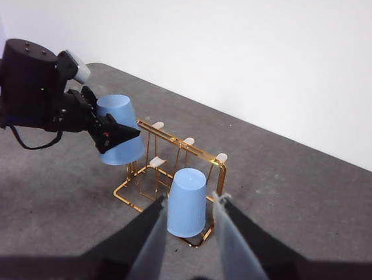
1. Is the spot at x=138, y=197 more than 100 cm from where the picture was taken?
No
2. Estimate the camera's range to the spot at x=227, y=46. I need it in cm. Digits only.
87
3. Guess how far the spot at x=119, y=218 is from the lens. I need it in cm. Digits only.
60
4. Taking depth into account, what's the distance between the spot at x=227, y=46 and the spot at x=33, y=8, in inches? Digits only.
33
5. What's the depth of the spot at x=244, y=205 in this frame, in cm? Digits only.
66
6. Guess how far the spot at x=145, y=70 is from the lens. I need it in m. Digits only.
1.08
